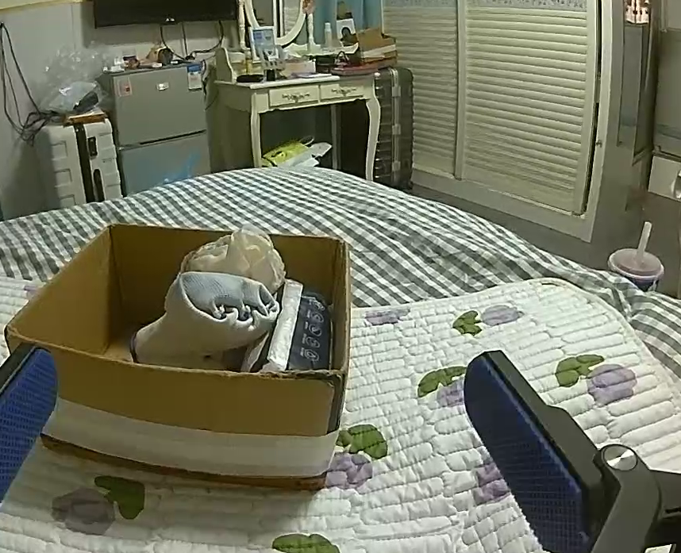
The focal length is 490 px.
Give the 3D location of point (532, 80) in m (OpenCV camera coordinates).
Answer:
(0.972, -0.911, 2.133)

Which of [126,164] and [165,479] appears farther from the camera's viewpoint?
[126,164]

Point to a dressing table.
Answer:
(302, 103)

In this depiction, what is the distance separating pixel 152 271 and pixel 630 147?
8.734ft

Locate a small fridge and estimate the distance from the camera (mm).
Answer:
[156, 127], 1823 mm

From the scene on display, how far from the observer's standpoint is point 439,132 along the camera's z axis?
270.1 cm

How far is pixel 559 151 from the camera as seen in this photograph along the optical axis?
2.172 m

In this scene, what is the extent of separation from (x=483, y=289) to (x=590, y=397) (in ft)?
0.734

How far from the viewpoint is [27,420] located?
0.086 meters

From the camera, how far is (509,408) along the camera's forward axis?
96 mm

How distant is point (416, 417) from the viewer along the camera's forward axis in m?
0.365

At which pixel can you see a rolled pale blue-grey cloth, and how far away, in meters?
[217, 312], 0.318 meters

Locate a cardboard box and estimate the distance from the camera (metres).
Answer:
(184, 393), 0.266 metres

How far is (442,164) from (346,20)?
3.308ft

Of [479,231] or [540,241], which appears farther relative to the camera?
[540,241]

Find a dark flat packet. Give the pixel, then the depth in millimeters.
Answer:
[312,336], 343 millimeters

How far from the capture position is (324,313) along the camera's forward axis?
375 millimetres

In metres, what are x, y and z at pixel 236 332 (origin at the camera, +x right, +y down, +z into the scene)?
(-0.069, 0.038, 0.324)

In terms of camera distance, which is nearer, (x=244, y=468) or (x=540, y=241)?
(x=244, y=468)

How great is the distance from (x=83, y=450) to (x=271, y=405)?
156 mm

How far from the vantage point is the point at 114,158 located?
5.646ft

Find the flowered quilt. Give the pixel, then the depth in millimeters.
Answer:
(265, 549), 267 millimeters

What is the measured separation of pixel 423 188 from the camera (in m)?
2.848
